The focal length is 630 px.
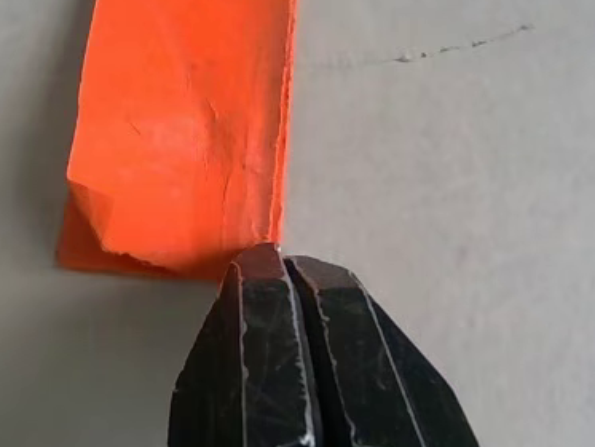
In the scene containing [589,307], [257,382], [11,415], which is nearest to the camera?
[257,382]

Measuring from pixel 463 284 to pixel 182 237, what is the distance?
4.9 cm

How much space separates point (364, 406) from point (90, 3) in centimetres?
8.9

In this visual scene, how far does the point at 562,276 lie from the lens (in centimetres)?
11.5

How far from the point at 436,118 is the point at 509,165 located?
16 millimetres

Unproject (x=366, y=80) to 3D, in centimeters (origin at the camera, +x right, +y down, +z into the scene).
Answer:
(1.3, -2.7, 11.8)

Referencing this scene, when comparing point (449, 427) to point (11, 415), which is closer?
point (449, 427)

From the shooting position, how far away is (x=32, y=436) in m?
0.09

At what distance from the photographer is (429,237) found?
0.11 m

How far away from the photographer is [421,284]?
110mm

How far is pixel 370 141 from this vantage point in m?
0.12

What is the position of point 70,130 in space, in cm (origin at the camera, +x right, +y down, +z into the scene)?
(-4.0, -1.6, 10.6)

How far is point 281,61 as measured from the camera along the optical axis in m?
0.11

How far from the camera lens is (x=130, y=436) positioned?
0.10 metres

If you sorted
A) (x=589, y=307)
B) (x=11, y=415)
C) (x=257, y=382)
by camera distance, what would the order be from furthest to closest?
1. (x=589, y=307)
2. (x=11, y=415)
3. (x=257, y=382)

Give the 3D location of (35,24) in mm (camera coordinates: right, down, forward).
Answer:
(-48, -37, 110)

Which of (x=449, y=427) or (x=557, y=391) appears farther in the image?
(x=557, y=391)

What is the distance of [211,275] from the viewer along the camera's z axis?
10.3 cm

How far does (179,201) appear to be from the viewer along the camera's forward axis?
103mm

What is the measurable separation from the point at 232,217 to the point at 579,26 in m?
0.08

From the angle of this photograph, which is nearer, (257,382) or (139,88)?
(257,382)

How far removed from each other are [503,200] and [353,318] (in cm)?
5.4
